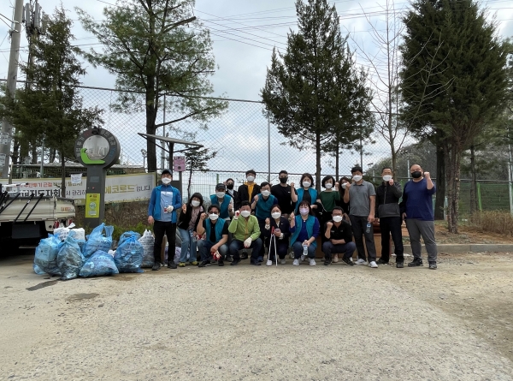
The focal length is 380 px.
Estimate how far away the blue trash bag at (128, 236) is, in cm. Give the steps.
Edges: (118, 242), (140, 235)
Physical size ~ 40.6 cm
Size in the image = sqrt((140 - 118)**2 + (242 - 235)**2) = 23 px
Distance from the camera = focal length * physical size / size in the image = 380 * 40.6 / 23 = 670.8 cm
